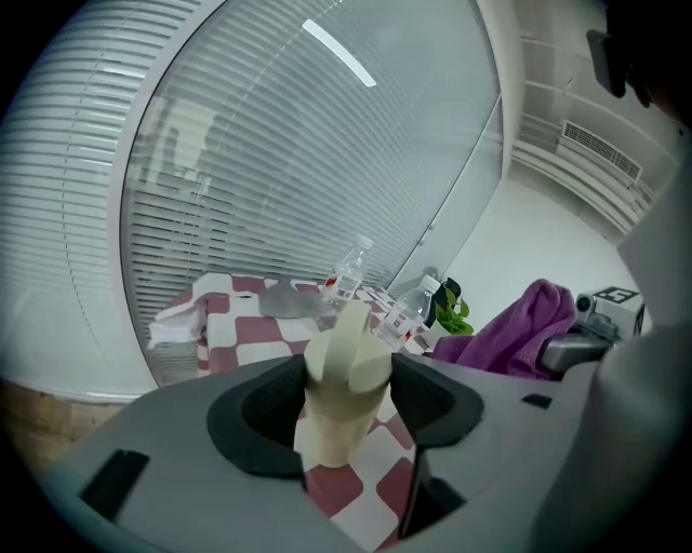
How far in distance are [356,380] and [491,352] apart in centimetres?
12.0

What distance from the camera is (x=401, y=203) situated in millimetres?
626

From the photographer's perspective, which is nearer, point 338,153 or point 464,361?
point 464,361

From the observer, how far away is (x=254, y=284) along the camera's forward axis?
36.9 centimetres

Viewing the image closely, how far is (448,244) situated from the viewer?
48.93 inches

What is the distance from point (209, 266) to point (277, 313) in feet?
0.702

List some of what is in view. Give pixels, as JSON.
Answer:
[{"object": "cloth", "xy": [518, 331]}]

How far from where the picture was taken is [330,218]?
1.562 ft

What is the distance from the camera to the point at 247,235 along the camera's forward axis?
35.5 centimetres

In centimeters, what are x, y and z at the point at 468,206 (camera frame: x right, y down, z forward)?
(98.7, -55.4, 110.5)

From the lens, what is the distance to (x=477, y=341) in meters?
0.116

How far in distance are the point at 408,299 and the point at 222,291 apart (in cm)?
37.5

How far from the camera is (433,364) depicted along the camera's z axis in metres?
0.070

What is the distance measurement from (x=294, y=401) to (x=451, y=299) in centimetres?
61.8

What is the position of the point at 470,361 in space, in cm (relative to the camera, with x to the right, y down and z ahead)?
(10.5, 7.5, 11.1)

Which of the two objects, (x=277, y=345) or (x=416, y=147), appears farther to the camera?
(x=416, y=147)

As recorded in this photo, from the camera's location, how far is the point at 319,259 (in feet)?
1.772

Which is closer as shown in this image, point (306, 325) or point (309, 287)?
point (306, 325)
